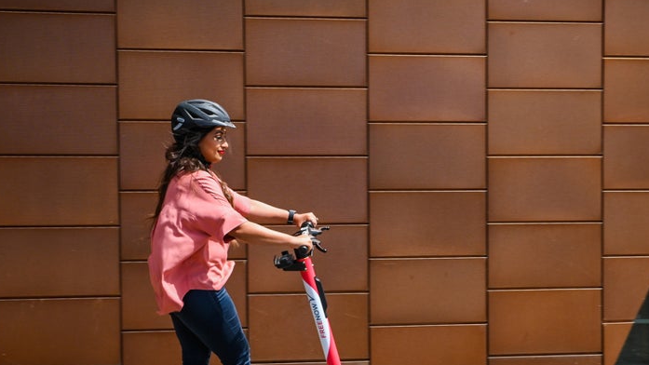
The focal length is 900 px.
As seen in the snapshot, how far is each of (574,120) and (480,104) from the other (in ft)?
2.07

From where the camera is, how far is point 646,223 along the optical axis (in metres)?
5.87

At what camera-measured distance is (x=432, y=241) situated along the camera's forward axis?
575 cm

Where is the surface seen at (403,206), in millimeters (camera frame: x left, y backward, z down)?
(-508, -5737, 152)

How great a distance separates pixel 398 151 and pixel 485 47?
2.86ft

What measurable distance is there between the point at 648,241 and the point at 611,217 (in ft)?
1.01

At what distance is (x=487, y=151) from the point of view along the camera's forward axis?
5.78 meters

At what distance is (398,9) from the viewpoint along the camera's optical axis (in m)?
5.69

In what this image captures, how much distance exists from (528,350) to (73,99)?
3306 mm

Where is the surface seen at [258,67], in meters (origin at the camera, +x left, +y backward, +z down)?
(0.41, -5.61, -0.72)

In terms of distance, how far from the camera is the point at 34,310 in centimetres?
550

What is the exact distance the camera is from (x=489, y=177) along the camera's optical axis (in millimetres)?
5783

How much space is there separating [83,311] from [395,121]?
227 centimetres

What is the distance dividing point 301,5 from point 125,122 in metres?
1.31

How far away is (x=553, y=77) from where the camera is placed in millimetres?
5797

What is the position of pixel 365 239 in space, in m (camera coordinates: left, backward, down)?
(-0.26, -5.70, 0.36)

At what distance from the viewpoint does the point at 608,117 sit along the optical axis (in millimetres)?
5832

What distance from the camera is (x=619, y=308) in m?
5.88
